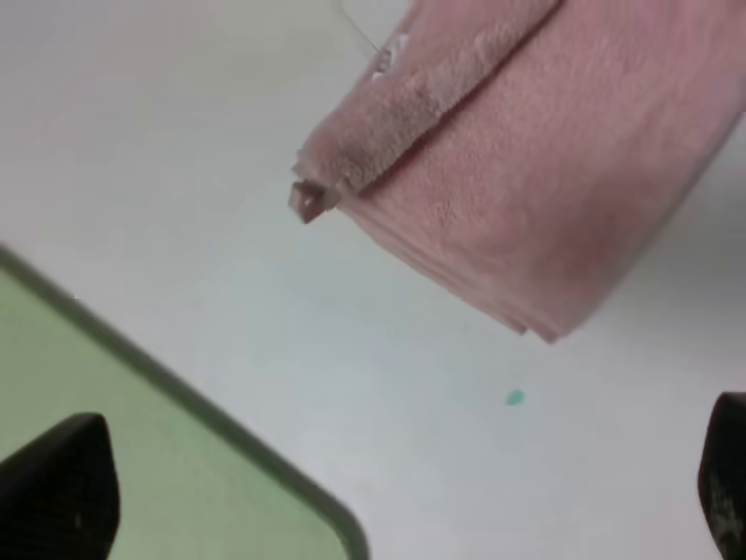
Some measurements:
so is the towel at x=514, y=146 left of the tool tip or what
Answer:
No.
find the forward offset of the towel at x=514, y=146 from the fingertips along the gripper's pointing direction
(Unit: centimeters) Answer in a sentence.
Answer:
To be level with the towel at x=514, y=146, the gripper must still advance 21.4 centimeters.
